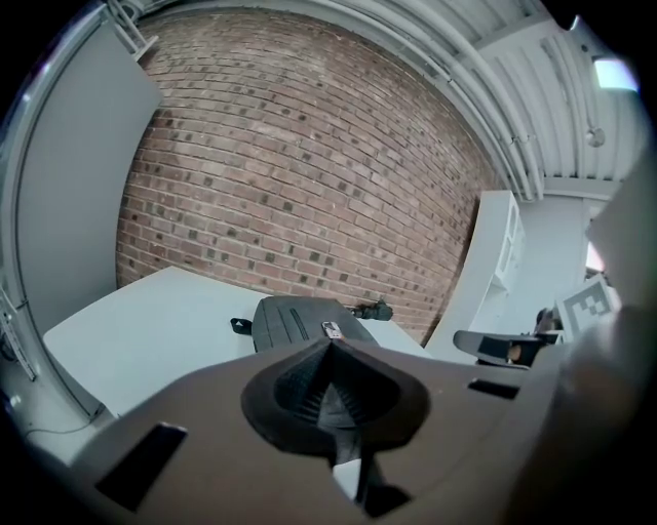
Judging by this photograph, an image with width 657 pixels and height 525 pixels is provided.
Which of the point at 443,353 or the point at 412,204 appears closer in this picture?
the point at 412,204

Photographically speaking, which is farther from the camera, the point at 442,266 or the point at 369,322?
the point at 442,266

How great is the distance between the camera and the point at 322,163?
62.6 centimetres

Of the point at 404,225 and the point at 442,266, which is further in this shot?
the point at 442,266

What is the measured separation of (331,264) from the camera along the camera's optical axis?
0.753m

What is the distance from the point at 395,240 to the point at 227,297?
0.871 m

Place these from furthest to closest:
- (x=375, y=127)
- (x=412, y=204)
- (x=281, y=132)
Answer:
(x=412, y=204) → (x=375, y=127) → (x=281, y=132)

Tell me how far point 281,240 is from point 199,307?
413mm

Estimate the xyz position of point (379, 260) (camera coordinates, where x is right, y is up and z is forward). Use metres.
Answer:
(0.283, 0.008, 0.827)

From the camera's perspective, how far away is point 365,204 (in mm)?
728

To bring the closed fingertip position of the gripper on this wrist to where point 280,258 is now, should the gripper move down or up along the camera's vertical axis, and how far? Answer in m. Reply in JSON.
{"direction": "up", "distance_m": 0.070}

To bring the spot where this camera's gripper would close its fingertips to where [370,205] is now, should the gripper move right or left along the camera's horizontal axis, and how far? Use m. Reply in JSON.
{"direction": "right", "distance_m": 0.204}

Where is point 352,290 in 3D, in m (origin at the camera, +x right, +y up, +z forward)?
(0.135, -0.154, 0.825)

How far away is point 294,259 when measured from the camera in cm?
70.0

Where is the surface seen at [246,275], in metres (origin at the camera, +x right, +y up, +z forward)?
(-0.367, -0.058, 0.655)

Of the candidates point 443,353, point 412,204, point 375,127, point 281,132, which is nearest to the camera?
point 281,132

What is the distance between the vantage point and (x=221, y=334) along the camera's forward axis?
373mm

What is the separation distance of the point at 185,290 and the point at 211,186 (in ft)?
1.431

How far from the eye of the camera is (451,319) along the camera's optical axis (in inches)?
39.30

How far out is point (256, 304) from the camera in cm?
59.5

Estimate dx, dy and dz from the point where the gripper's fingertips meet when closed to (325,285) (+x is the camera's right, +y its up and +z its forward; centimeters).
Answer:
(-1.7, -6.4, 66.4)

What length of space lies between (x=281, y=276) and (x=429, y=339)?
51.80 inches

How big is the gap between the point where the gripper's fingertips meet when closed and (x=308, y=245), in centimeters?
61.3

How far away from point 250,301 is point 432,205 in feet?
3.770

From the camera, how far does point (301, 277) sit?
72.8 centimetres

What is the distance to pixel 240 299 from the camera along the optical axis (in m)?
0.574

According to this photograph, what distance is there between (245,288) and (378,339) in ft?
2.117
